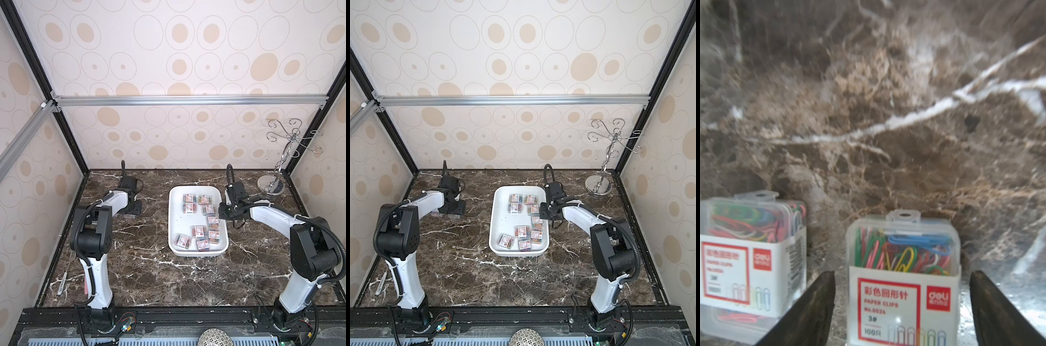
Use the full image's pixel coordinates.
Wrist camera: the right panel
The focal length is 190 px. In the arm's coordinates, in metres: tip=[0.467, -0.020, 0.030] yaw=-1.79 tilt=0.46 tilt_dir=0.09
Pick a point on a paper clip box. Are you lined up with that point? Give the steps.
Paper clip box: at (904, 299)
Spot straight below the gripper: (901, 282)
Gap right in the image: about 0.003 m
Gap up in the image: about -0.001 m
Image right, in the arm's axes = (cos(yaw), sin(yaw)) = (cos(-1.79), sin(-1.79)) = (-0.217, -0.976)
Image up, in the arm's axes = (-sin(yaw), cos(yaw)) = (0.976, -0.217)
Move = gap right * image right + gap up * image up = 0.003 * (-0.217, -0.976) + (-0.001) * (0.976, -0.217) = (-0.002, -0.003) m
Goal = tip + move = (0.467, -0.020) + (-0.002, -0.003) = (0.465, -0.023) m
Length of the move = sqrt((-0.002)^2 + (-0.003)^2) = 0.004 m
Lined up (within 0.02 m)? 0.004 < 0.02, so yes
